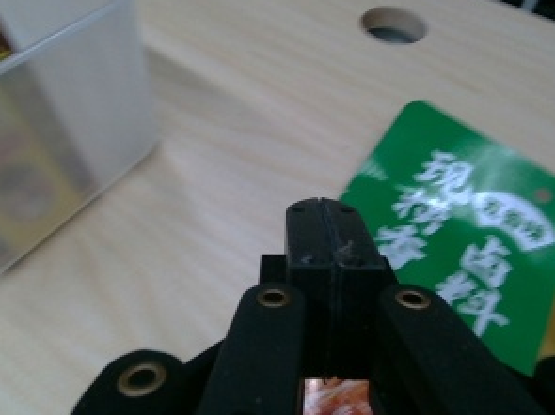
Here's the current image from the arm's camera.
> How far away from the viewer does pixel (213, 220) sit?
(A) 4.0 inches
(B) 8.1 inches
(B)
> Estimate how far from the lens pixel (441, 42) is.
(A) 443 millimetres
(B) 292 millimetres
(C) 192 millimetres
(B)
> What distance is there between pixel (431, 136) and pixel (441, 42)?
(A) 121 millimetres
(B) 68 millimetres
(A)
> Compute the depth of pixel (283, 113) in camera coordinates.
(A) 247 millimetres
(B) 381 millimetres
(A)
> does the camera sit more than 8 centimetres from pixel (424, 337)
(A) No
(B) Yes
(A)
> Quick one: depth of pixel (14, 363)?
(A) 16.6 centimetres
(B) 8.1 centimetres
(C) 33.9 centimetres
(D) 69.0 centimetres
(A)
